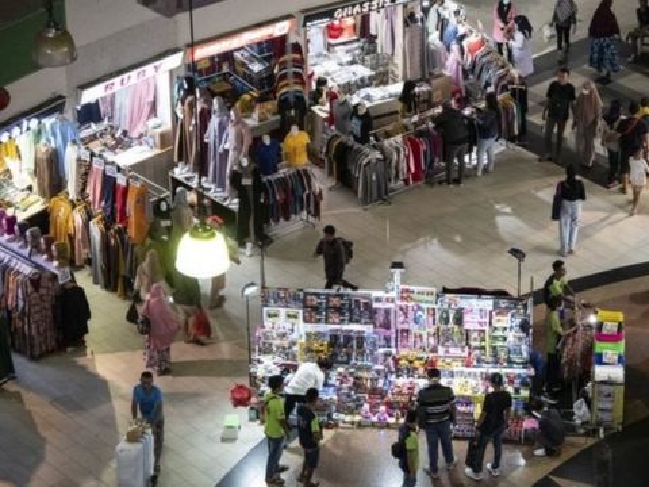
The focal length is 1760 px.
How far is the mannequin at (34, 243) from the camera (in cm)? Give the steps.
Endpoints: (31, 226), (37, 255)
True size ≈ 36.7 cm
Apparent size = √((37 − 31)² + (255 − 226)²) = 30 px
Distance from the camera = focal length × true size ÷ apparent size = 1760 × 36.7 ÷ 30 = 2153.1 cm
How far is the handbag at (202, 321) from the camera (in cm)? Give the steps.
Endpoints: (199, 307), (201, 339)
True size ≈ 40.8 cm
Apparent size = √((201 − 199)² + (339 − 307)²) = 32 px
Distance from the camera = focal length × true size ÷ apparent size = 1760 × 40.8 ÷ 32 = 2244.0 cm
